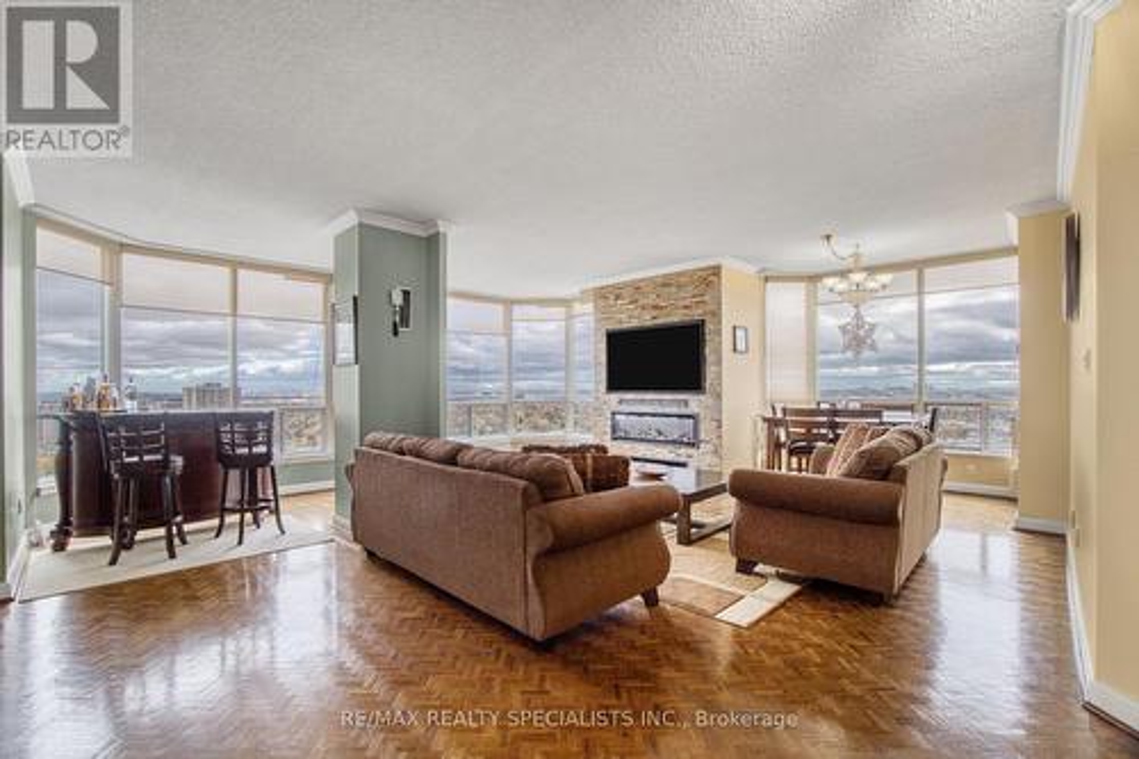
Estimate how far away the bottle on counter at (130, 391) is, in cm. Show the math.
Edges: (130, 375), (131, 412)
True size ~ 33.7 cm
Size in pixels = sqrt((131 - 130)**2 + (412 - 375)**2) = 37 px
Focal length ~ 520 px
Distance from the camera = focal length * true size / size in pixels = 520 * 33.7 / 37 = 473.6 cm
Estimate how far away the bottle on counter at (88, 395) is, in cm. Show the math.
Edges: (89, 376), (88, 410)
True size ~ 29.6 cm
Size in pixels = sqrt((89 - 88)**2 + (410 - 376)**2) = 34 px
Distance from the camera = focal length * true size / size in pixels = 520 * 29.6 / 34 = 452.7 cm
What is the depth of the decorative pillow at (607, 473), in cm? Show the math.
Edges: (589, 473), (630, 473)
True size ~ 23.1 cm
Size in pixels = 630 - 589 = 41 px
Distance from the camera = focal length * true size / size in pixels = 520 * 23.1 / 41 = 293.0 cm
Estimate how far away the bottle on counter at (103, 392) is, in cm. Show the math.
Edges: (104, 373), (103, 411)
True size ~ 32.8 cm
Size in pixels = sqrt((104 - 103)**2 + (411 - 373)**2) = 38 px
Distance from the camera = focal length * true size / size in pixels = 520 * 32.8 / 38 = 448.8 cm
